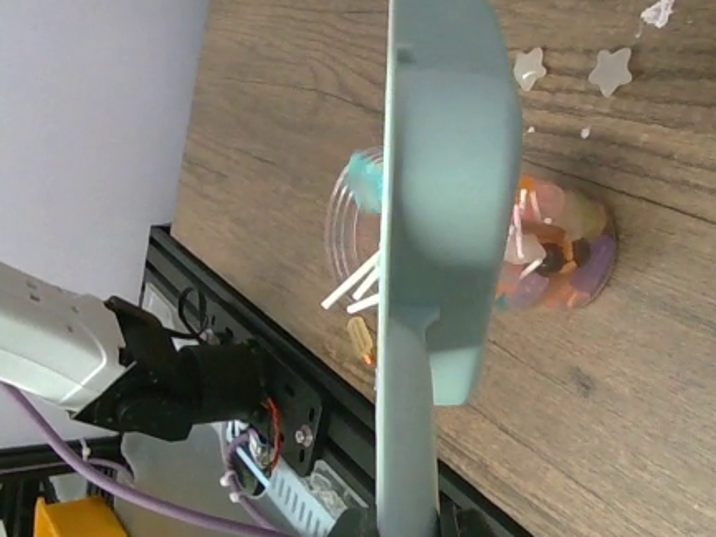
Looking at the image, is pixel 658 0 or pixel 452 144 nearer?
pixel 452 144

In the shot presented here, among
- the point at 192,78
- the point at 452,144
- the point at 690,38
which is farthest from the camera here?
the point at 192,78

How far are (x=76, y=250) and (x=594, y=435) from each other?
0.617 meters

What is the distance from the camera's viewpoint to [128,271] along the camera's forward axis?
78.1 cm

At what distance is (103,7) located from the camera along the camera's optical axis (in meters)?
0.669

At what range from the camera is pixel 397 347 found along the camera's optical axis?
109mm

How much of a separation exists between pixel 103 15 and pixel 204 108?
0.441 ft

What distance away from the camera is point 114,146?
71.9cm

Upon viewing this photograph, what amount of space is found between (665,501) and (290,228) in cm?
34.7

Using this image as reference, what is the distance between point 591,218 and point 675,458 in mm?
111

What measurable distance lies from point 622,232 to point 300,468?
0.304 m

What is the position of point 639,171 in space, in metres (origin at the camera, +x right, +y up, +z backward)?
(0.127, 0.044, -0.287)

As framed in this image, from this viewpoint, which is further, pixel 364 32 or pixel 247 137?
pixel 247 137

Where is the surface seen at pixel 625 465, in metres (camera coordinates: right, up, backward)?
(0.123, -0.090, -0.283)

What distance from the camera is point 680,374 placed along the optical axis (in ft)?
0.871

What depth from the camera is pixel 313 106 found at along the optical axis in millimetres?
506

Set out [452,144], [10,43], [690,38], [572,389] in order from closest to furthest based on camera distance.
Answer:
[452,144]
[690,38]
[572,389]
[10,43]

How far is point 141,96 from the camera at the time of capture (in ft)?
2.353

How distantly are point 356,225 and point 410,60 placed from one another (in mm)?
341

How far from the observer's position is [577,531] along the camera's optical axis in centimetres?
30.1

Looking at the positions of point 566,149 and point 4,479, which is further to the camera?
point 4,479

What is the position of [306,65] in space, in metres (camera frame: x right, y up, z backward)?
(-0.039, 0.157, -0.515)

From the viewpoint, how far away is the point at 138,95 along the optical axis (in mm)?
715
